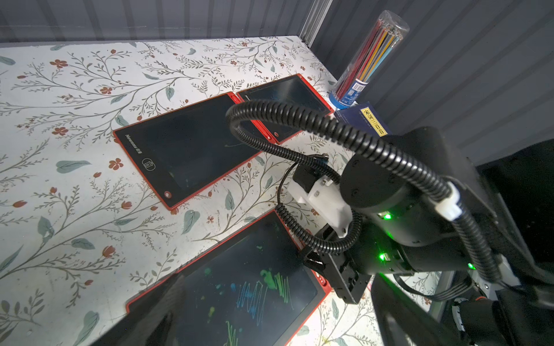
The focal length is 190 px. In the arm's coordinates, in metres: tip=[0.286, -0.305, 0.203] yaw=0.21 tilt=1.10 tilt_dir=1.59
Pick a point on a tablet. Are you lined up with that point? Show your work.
Tablet: at (252, 293)
Where the gripper would land if lowered straight down: (225, 300)
Offset right in the picture: about 0.034 m
Offset up in the picture: about 0.008 m
Picture right, in the arm's axes = (cos(yaw), sin(yaw)) = (cos(0.21), sin(0.21)) = (0.978, 0.208)
Picture up, in the arm's axes = (-sin(yaw), cos(yaw)) = (-0.208, 0.978)
Move = offset right * picture right + offset up * picture up = 0.034 * (0.978, 0.208) + 0.008 * (-0.208, 0.978) = (0.032, 0.015) m
Target = tip + move = (0.286, -0.305) + (0.032, 0.015) = (0.318, -0.290) m
Distance to move = sqrt(0.032^2 + 0.015^2) = 0.035 m
Lined up (within 0.02 m)? 0.035 >= 0.02, so no
